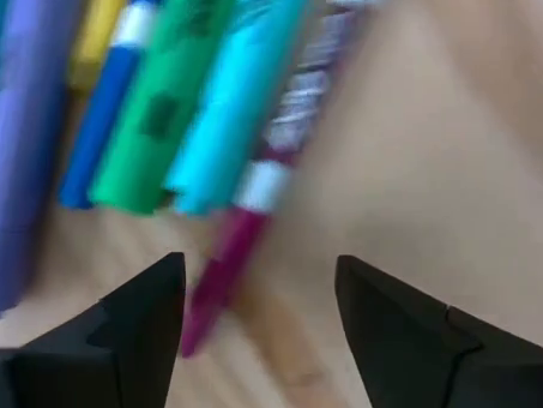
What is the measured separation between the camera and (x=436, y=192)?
0.404 feet

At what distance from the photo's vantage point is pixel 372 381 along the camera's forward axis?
0.089 m

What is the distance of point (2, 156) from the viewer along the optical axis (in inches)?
3.90

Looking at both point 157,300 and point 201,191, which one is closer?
point 157,300

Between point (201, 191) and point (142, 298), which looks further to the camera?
point (201, 191)

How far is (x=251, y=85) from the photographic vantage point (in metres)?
0.105

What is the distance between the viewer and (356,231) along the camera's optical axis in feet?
0.400

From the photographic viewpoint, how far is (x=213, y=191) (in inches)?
4.05

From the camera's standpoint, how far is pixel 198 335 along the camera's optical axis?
0.371 feet

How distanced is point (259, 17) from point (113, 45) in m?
0.042

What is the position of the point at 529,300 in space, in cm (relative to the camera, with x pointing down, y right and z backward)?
(3.0, 7.8, -12.6)

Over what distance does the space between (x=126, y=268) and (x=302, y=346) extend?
60 mm

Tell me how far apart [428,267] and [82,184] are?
10.6cm

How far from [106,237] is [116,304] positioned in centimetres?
5.3

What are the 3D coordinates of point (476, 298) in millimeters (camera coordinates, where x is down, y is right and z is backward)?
(29, 62, -125)

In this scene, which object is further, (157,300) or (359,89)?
(359,89)

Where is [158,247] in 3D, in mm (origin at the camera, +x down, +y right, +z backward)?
(14, -35, -118)

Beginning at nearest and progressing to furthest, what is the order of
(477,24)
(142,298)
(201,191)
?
1. (142,298)
2. (201,191)
3. (477,24)

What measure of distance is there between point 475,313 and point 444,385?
0.068 m

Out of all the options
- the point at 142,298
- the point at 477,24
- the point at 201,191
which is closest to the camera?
the point at 142,298

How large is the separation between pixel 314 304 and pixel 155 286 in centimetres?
5.8

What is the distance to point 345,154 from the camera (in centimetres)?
12.1

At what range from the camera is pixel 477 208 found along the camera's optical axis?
124 mm
